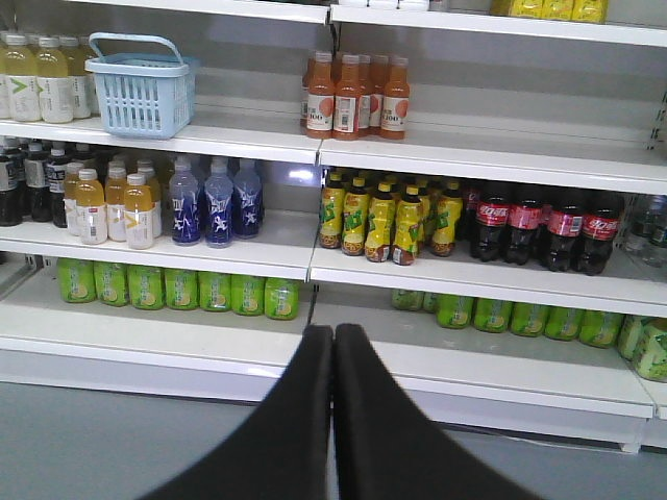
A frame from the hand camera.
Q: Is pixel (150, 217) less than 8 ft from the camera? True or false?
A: true
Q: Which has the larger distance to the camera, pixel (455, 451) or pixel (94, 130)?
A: pixel (94, 130)
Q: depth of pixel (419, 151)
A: approx. 4 ft
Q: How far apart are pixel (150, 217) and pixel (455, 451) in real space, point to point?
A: approx. 4 ft
